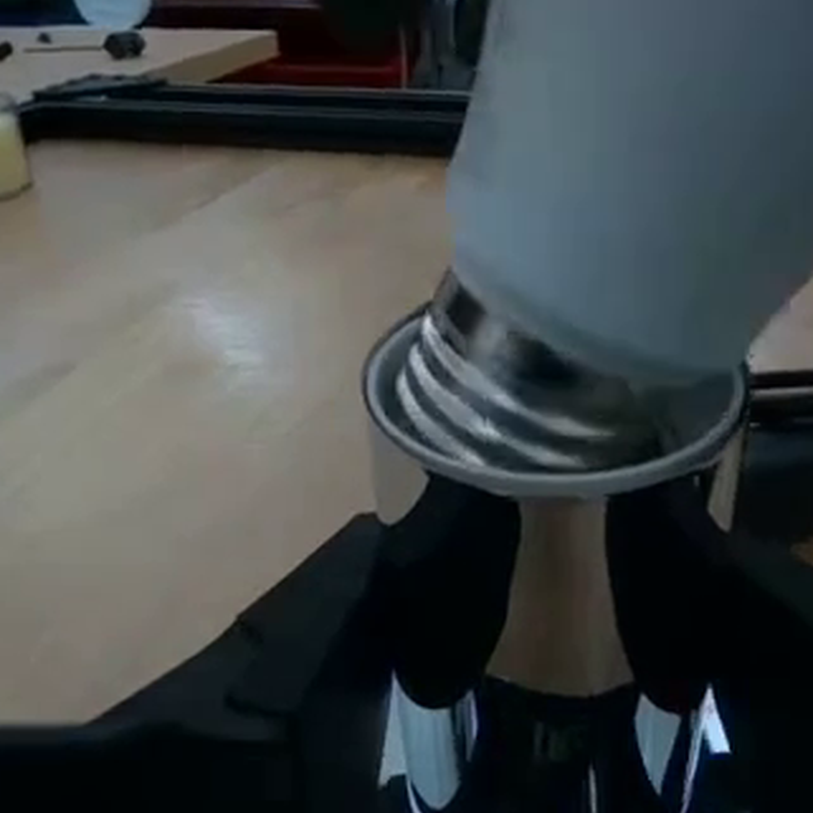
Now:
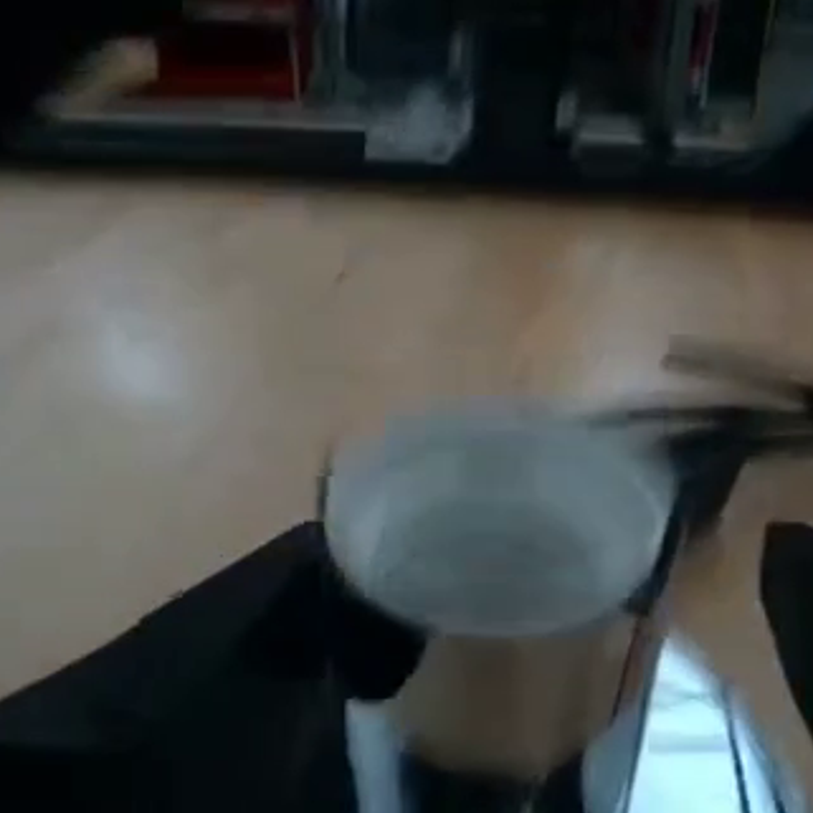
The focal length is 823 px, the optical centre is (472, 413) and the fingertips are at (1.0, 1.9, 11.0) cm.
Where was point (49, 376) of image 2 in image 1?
[160, 339]
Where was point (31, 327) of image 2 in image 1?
[147, 290]
